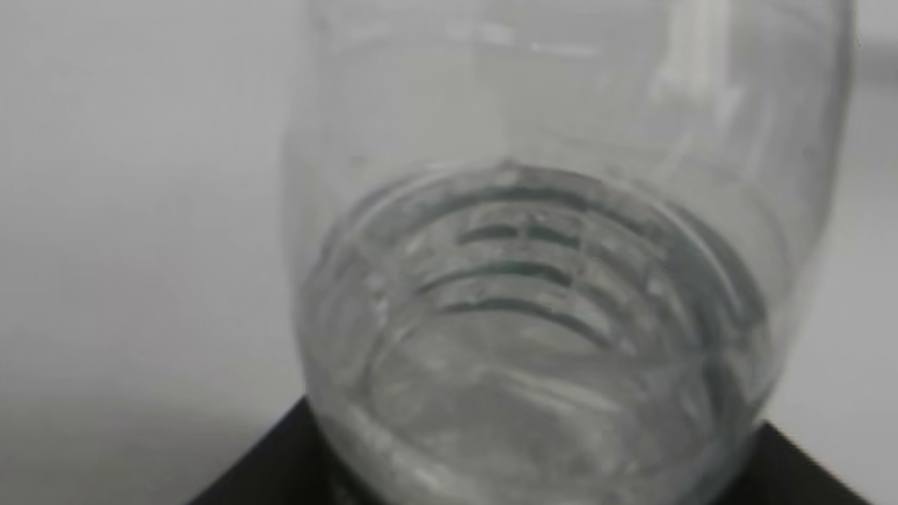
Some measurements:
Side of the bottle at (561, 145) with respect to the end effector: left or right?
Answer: Right
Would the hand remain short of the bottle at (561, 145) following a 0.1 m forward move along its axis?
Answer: Yes
